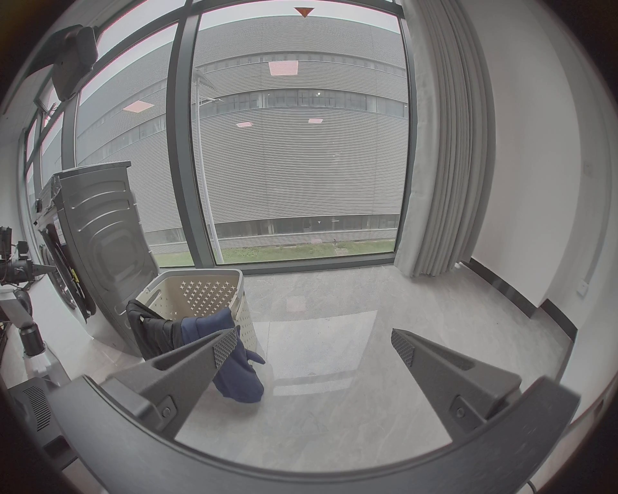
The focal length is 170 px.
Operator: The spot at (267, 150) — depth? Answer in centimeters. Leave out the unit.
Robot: 90.0
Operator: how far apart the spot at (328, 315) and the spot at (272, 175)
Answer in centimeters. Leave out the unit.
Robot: 86.3
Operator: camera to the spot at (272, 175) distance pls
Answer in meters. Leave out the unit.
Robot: 0.969
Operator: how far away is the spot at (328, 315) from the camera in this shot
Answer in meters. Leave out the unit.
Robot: 0.809
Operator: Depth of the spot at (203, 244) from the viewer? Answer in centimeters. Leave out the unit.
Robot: 101.3
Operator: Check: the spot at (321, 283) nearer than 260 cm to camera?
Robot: yes
